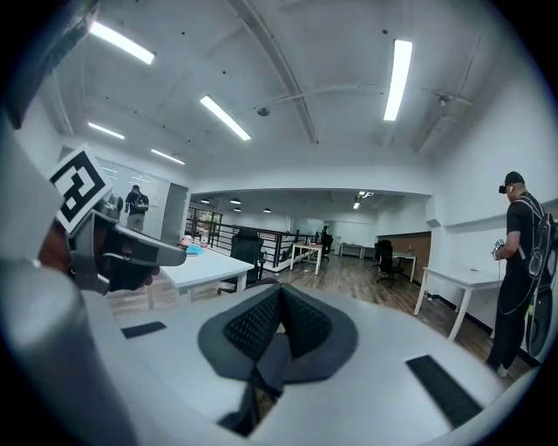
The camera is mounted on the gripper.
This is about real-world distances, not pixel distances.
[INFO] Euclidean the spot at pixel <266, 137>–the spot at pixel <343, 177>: 2.4 meters.
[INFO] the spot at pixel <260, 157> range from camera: 3.9 meters.
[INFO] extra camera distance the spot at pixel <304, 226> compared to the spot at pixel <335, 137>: 3.1 meters.
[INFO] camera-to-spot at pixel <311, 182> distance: 3.1 meters.
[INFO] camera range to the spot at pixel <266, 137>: 3.4 meters.
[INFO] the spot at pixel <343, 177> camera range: 2.8 meters.
